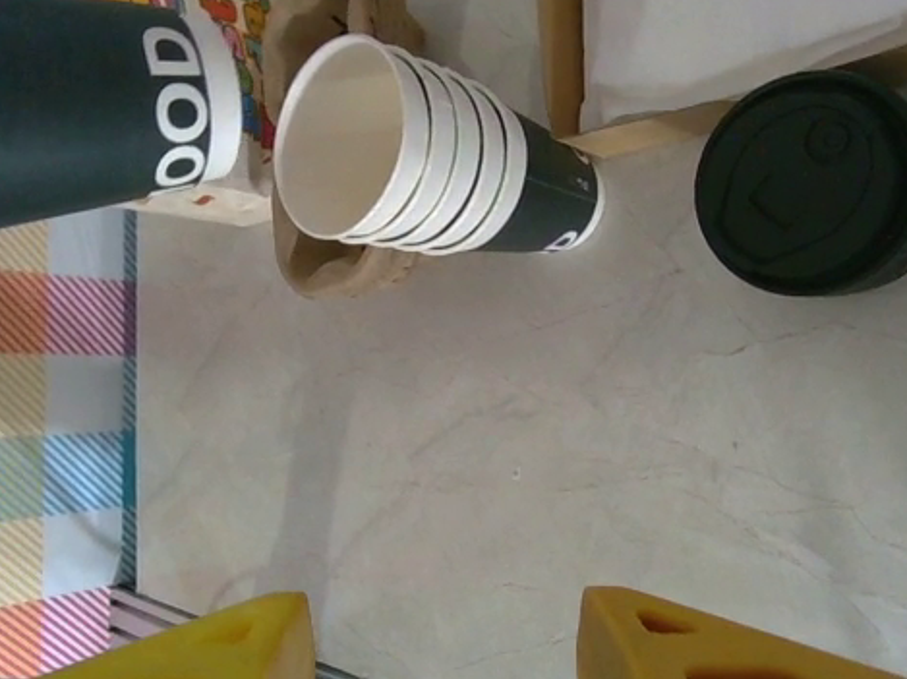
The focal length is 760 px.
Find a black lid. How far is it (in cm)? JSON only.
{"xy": [811, 182], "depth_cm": 29.1}
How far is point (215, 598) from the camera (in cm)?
71.4
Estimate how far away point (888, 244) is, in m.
0.283
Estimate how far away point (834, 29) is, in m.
0.325
